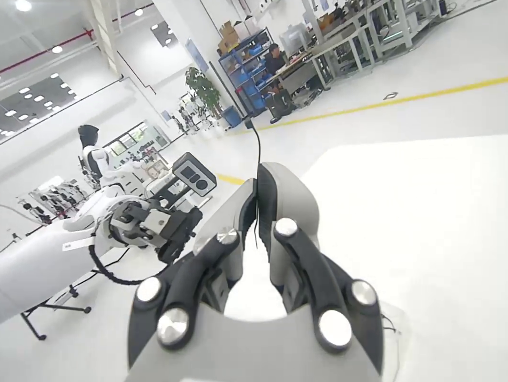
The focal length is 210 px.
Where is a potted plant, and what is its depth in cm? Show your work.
Pixel: (205, 90)
Opposite edges: (187, 70), (221, 110)
Size in pixels = √((221 − 187)² + (110 − 70)²) = 52 px
True size ≈ 134.7 cm
Depth = focal length × true size ÷ size in pixels = 210 × 134.7 ÷ 52 = 544.0 cm
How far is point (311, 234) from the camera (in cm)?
8.5
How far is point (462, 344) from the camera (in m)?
0.23
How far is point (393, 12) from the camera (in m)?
3.12
